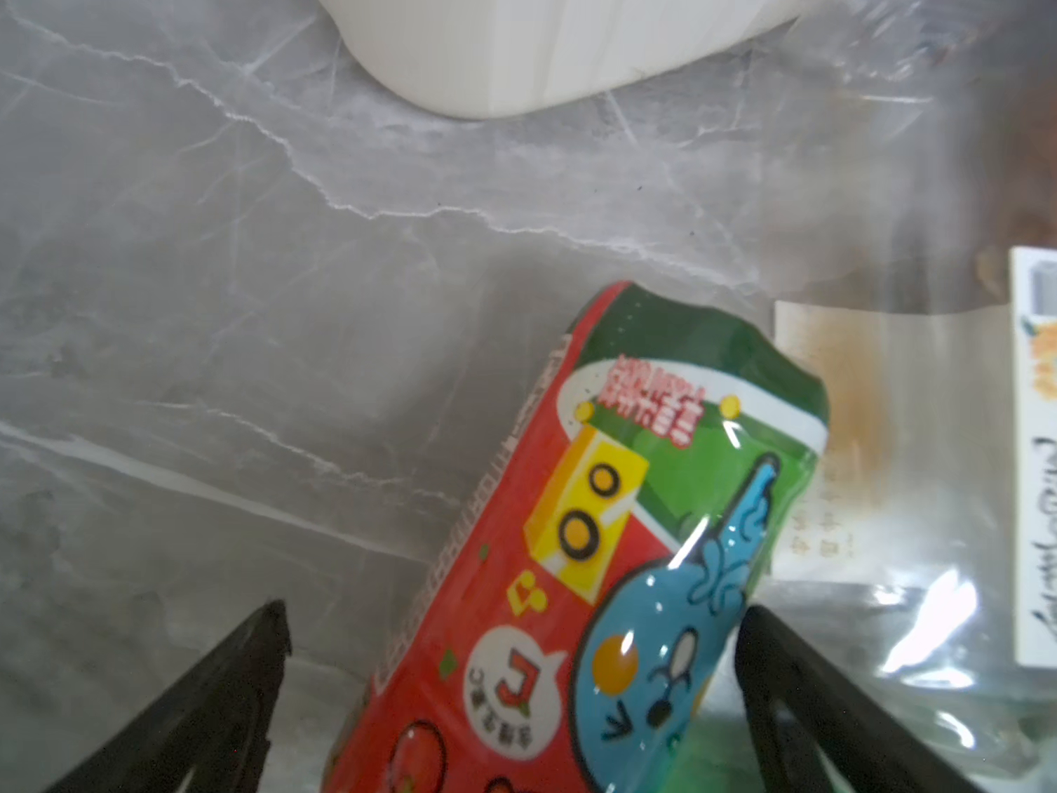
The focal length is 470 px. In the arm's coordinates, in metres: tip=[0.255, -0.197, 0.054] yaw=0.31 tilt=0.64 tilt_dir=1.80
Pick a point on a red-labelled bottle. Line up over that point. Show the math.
Red-labelled bottle: at (602, 537)
Going straight down, the gripper lands at: (504, 642)
Error right in the picture ≈ 0.016 m
Error up in the picture ≈ 0.021 m
Picture right, in the arm's axes = (cos(yaw), sin(yaw)) = (cos(0.31), sin(0.31)) = (0.952, 0.305)
Picture up, in the arm's axes = (-sin(yaw), cos(yaw)) = (-0.305, 0.952)
Move = error right × picture right + error up × picture up = 0.016 × (0.952, 0.305) + 0.021 × (-0.305, 0.952) = (0.009, 0.025) m
Target = tip + move = (0.255, -0.197) + (0.009, 0.025) = (0.264, -0.172) m
Distance to move = √(0.009² + 0.025²) = 0.027 m
Lined up already (within 0.02 m)? 0.027 ≥ 0.02, so no
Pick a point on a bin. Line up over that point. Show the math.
Bin: at (530, 26)
Going straight down, the gripper lands at: (504, 642)
Error right in the picture ≈ 0.007 m
Error up in the picture ≈ 0.126 m
Picture right, in the arm's axes = (cos(yaw), sin(yaw)) = (cos(0.31), sin(0.31)) = (0.952, 0.305)
Picture up, in the arm's axes = (-sin(yaw), cos(yaw)) = (-0.305, 0.952)
Move = error right × picture right + error up × picture up = 0.007 × (0.952, 0.305) + 0.126 × (-0.305, 0.952) = (-0.032, 0.122) m
Target = tip + move = (0.255, -0.197) + (-0.032, 0.122) = (0.223, -0.075) m
Distance to move = √((-0.032)² + 0.122²) = 0.126 m
Lined up already (within 0.02 m)? 0.126 ≥ 0.02, so no
